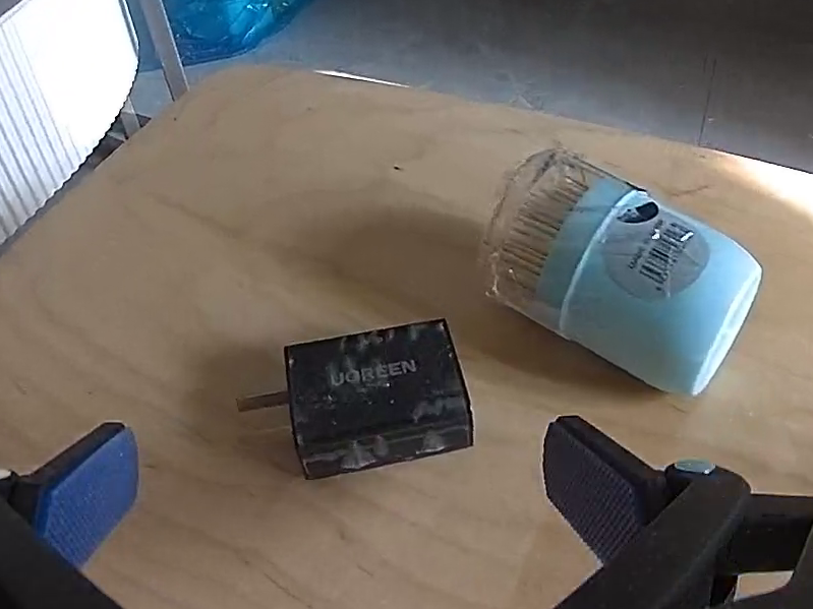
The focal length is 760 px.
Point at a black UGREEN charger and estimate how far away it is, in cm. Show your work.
Pixel: (376, 394)
Endpoints: (289, 415), (464, 380)
Size in the image = sqrt((464 - 289)^2 + (415 - 380)^2) = 178 px
True size: about 4.3 cm
Distance from the camera = focal length * true size / size in the image = 760 * 4.3 / 178 = 18.4 cm
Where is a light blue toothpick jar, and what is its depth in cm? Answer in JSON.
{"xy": [626, 281], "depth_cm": 16.9}
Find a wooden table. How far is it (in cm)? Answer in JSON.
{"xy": [233, 229], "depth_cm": 26.4}
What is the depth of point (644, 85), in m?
0.922
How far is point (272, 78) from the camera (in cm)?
33.9
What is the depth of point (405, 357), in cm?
18.5
